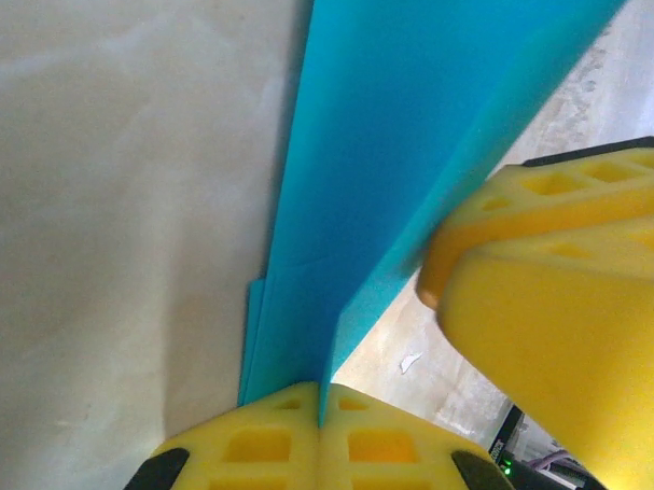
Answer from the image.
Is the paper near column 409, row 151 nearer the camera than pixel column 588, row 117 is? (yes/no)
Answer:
yes
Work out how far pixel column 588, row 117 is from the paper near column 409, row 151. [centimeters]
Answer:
32.0 cm
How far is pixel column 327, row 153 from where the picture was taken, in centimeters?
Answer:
6.7 cm
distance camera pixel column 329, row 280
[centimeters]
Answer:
7.3 cm
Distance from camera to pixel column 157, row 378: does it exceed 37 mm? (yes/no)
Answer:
yes
